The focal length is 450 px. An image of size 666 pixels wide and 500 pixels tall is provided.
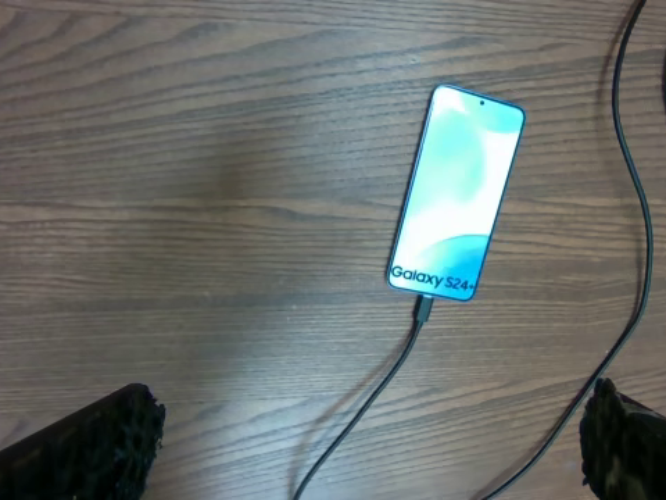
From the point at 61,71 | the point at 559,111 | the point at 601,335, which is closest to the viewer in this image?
the point at 61,71

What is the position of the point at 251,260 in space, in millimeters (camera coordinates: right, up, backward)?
(-60, -8, -349)

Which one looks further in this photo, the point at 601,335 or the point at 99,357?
the point at 601,335

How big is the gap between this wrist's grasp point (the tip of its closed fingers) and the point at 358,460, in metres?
0.336

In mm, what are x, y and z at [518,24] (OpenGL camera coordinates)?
(139, 170, -325)

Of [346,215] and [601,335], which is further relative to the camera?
[601,335]

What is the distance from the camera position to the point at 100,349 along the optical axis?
356 millimetres

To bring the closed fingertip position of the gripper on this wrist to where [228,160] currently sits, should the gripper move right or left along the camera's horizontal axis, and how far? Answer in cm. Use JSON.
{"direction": "left", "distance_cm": 8.3}

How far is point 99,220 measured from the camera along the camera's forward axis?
335 mm

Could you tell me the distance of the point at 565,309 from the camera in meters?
0.380

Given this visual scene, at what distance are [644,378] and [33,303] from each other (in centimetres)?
52.3

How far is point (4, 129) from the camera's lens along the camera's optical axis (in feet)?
1.046

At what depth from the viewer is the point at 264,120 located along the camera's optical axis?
32.8cm

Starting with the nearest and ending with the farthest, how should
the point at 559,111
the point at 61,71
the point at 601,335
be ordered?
the point at 61,71 < the point at 559,111 < the point at 601,335

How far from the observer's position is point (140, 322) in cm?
35.3

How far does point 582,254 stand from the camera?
14.55 inches

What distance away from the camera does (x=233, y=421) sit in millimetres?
377

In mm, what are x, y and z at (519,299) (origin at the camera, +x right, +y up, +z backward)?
(161, -42, -374)

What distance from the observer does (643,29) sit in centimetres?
33.2

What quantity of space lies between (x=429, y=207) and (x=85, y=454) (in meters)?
0.296

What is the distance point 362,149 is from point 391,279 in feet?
0.337

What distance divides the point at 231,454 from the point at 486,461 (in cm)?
23.0

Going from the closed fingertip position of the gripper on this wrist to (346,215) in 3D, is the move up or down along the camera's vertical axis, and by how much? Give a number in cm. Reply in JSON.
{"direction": "up", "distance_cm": 6.0}

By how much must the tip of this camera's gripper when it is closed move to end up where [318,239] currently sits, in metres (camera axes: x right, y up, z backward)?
(-0.019, 0.042, -0.255)

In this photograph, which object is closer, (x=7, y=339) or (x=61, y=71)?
(x=61, y=71)

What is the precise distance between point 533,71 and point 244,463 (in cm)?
39.4

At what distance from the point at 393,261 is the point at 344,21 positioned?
6.99 inches
